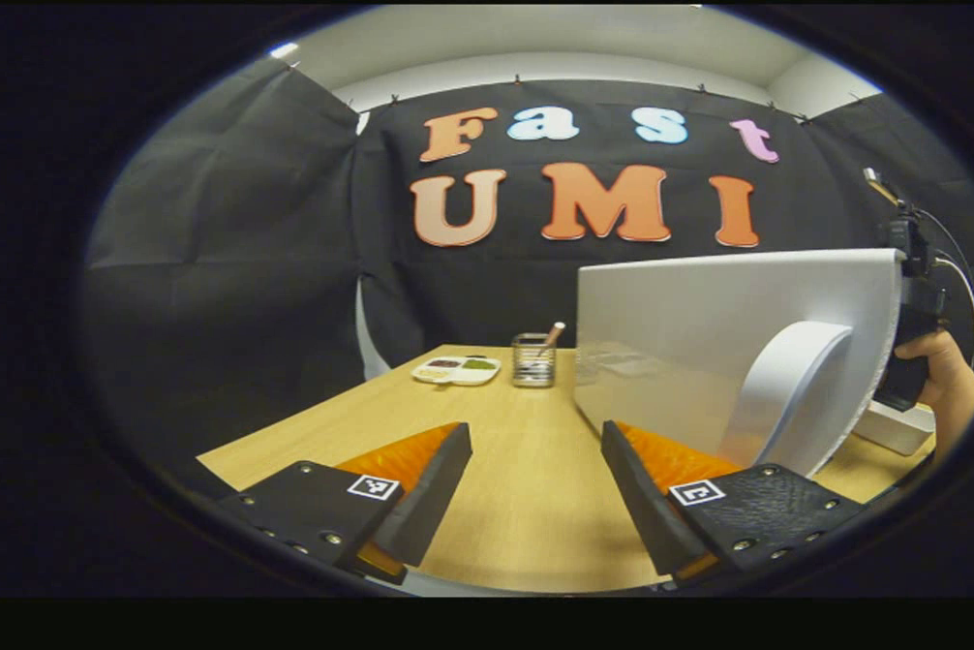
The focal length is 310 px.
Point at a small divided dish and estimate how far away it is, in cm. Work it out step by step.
Pixel: (456, 370)
Edge pixels: (411, 371), (499, 371)
Span in pixels = 499 − 411 = 88 px
Real span ≈ 17.7 cm
Distance = focal length × real span ÷ span in pixels = 310 × 17.7 ÷ 88 = 62.4 cm
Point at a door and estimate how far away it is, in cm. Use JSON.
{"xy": [737, 340], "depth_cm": 13.2}
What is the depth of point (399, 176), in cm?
98.5
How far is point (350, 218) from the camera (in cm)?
96.0
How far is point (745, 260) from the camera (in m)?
0.13
